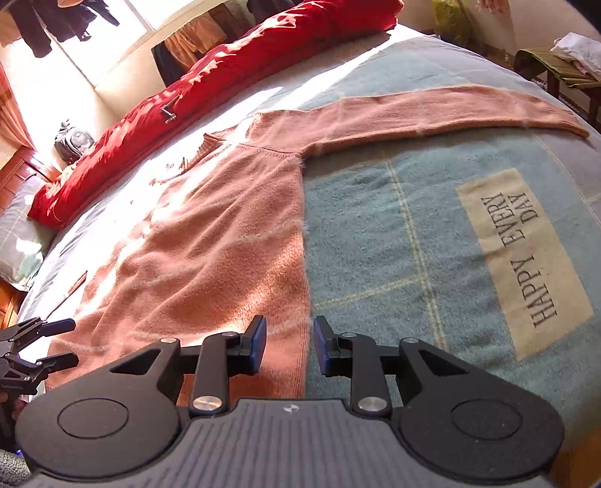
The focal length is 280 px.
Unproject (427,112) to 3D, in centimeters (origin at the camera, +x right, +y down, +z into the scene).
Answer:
(16.8, -18.1, 28.1)

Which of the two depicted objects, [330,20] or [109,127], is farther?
[109,127]

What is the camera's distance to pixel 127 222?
502 mm

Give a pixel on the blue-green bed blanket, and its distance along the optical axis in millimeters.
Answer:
[431,233], 207 millimeters

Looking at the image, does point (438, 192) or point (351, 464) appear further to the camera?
point (438, 192)

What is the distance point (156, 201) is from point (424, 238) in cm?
45.9

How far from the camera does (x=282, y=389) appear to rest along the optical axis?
0.179 m

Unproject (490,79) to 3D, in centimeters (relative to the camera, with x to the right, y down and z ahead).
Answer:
(31.0, -27.8, 28.4)

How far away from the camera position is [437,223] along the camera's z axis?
0.209 m

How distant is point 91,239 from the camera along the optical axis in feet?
2.017

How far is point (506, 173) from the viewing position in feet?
0.651

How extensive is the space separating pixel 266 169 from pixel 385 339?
0.242 m

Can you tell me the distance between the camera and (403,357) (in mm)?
82

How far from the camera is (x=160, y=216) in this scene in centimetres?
40.9

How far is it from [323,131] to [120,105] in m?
2.722

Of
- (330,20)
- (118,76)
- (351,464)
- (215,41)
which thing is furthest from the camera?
(118,76)

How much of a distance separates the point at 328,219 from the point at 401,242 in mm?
76

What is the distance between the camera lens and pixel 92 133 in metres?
1.780
